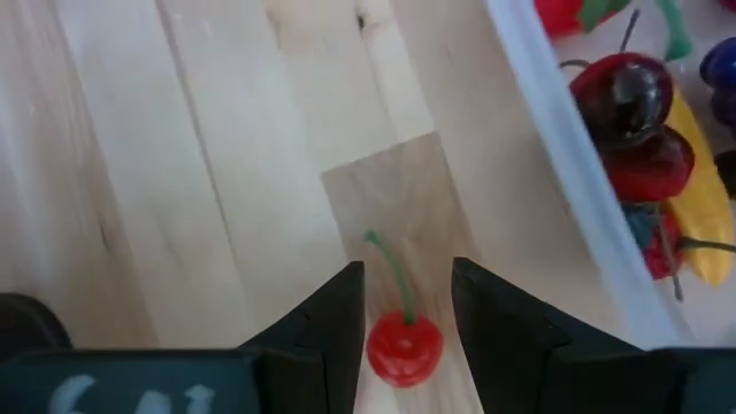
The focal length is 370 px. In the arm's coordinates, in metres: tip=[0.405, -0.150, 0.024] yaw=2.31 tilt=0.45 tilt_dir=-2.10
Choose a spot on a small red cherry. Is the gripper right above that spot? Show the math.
Small red cherry: at (403, 346)
Where the gripper would land: (410, 269)
Error right in the picture ~ -0.002 m
Error up in the picture ~ -0.023 m
Picture right, in the arm's axes = (cos(yaw), sin(yaw)) = (cos(2.31), sin(2.31)) = (-0.674, 0.739)
Picture up, in the arm's axes = (-sin(yaw), cos(yaw)) = (-0.739, -0.674)
Move = error right * picture right + error up * picture up = -0.002 * (-0.674, 0.739) + (-0.023) * (-0.739, -0.674) = (0.018, 0.014) m
New position = tip + move = (0.405, -0.150) + (0.018, 0.014) = (0.423, -0.136) m
Length of the move = sqrt(0.018**2 + 0.014**2) = 0.023 m
Lined up (within 0.02 m)? 0.023 >= 0.02, so no
